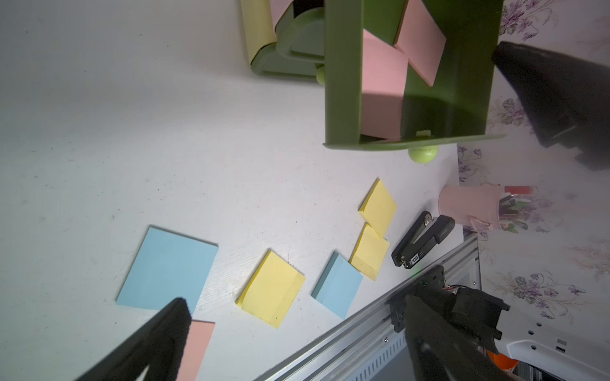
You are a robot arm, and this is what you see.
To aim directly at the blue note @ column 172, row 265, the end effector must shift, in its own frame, down.
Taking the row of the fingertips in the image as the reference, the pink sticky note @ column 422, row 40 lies above it.
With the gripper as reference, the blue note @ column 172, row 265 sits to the left.
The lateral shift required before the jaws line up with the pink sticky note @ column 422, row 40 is 0.121m to the right.
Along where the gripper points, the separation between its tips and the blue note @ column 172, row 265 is 0.115m.
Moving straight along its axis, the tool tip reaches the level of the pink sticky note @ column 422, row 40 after 0.191m.
